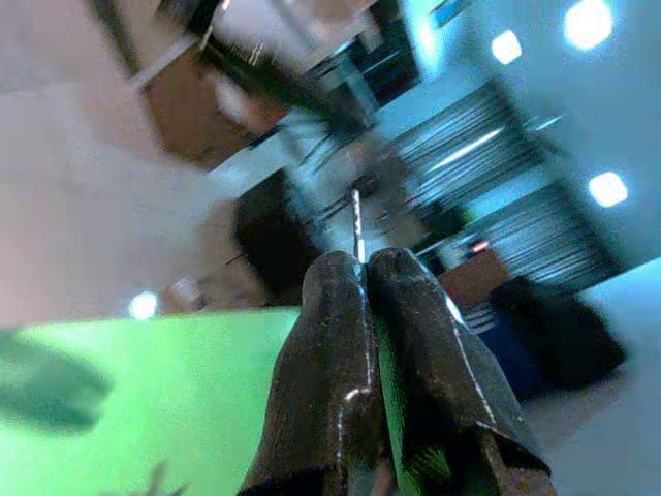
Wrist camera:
Q: farther from camera: the surface at 388,258 or the surface at 477,351? Reply in plain English.
A: Between the surface at 388,258 and the surface at 477,351, the more distant from the lens is the surface at 388,258.
Q: Measure the surface at 152,357 to the surface at 401,302, straight line. Reply in plain English.
A: The distance of the surface at 152,357 from the surface at 401,302 is about 39.7 cm.
Q: Is the surface at 152,357 farther from the camera than the surface at 446,326?
A: yes
